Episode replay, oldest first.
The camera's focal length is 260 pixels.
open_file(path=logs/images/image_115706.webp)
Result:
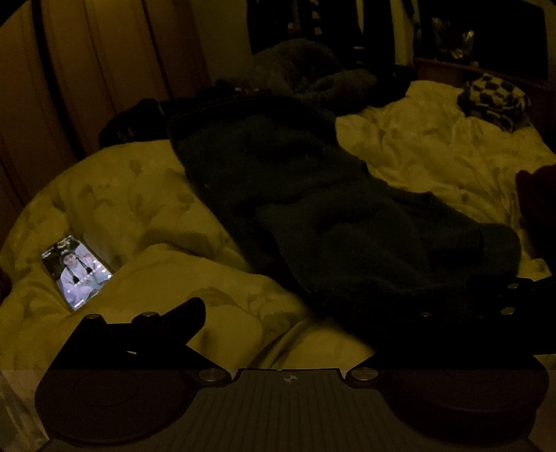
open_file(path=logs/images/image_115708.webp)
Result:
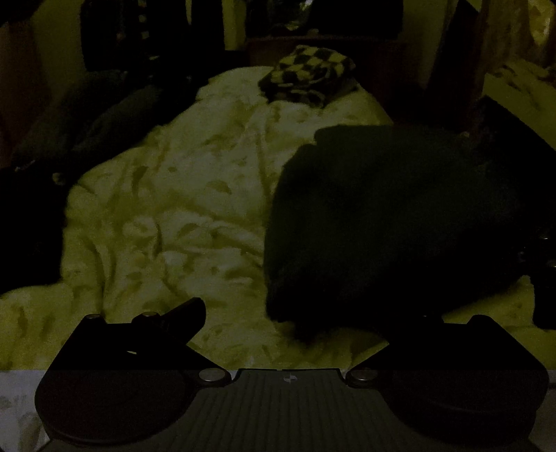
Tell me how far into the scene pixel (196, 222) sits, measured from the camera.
38.1 centimeters
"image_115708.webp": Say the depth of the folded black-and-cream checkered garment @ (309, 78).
57.7 centimeters
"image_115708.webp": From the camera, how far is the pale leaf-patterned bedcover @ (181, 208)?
39.5 centimeters
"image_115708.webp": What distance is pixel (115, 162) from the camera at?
45.0 centimeters
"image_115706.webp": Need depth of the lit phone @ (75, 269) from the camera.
24.2 centimeters
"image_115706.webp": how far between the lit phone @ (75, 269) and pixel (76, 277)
1.3 centimeters
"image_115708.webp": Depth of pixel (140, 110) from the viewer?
53.1 centimeters
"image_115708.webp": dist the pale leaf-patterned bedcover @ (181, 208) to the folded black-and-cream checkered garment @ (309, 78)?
46.3 centimeters
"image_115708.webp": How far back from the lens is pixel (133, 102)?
51.7 centimeters
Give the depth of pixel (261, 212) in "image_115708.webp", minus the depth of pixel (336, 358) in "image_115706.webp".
22.3 centimeters
